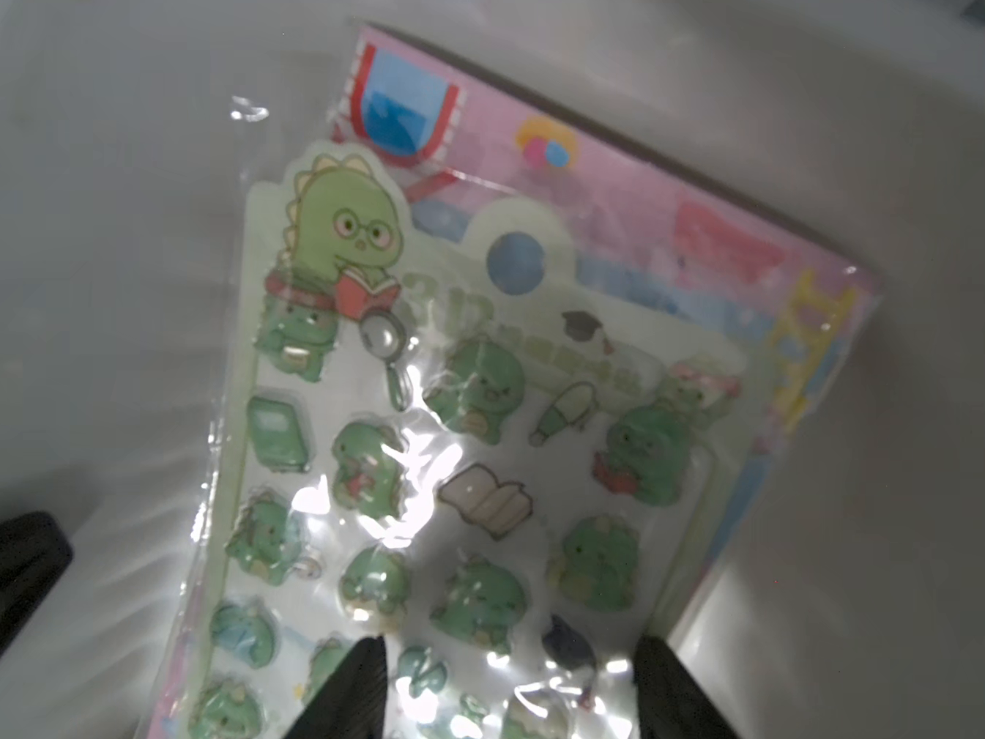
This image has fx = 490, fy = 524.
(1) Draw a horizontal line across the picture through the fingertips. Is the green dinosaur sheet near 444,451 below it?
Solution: no
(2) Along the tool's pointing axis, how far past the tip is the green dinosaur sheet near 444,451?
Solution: 1.7 cm
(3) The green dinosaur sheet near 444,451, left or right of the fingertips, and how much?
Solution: 1.4 cm left
